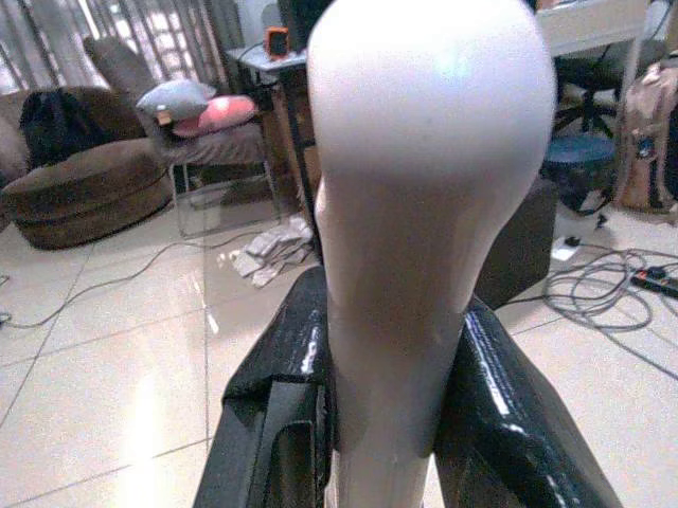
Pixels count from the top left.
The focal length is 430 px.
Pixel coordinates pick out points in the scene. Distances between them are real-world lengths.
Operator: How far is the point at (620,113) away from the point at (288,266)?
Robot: approx. 42.7 inches
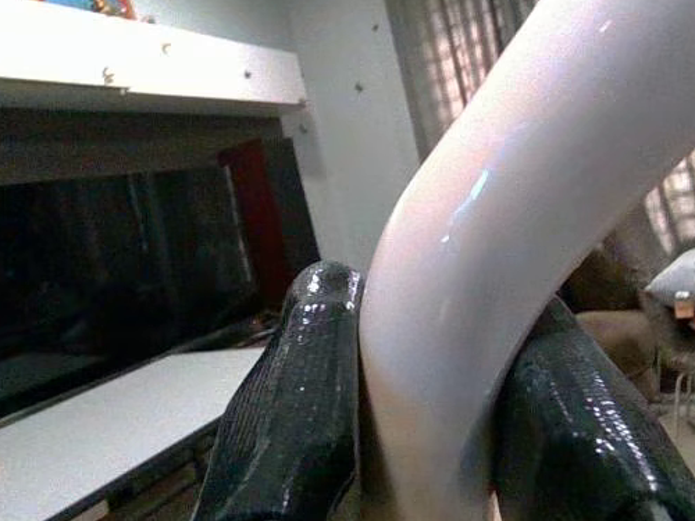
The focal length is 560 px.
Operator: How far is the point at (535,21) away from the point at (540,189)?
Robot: approx. 0.8 inches
